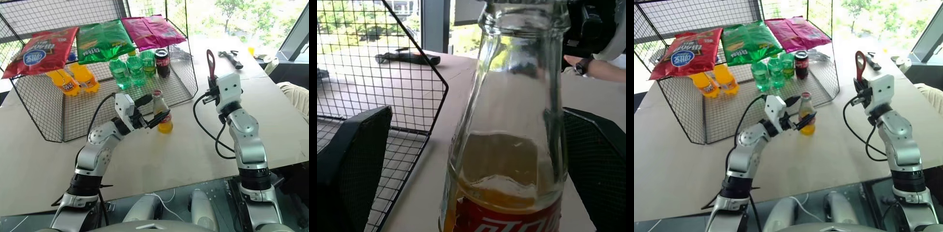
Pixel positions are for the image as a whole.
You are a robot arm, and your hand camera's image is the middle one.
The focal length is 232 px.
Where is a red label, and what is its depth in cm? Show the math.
Position in the image: (504, 223)
Edges: (455, 217), (560, 217)
Size in pixels = 560 - 455 = 105 px
Physical size ≈ 4.0 cm
Distance = focal length * physical size / size in pixels = 232 * 4.0 / 105 = 8.8 cm
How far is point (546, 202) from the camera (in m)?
0.077
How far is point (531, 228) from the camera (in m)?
0.080
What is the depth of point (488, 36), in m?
0.082
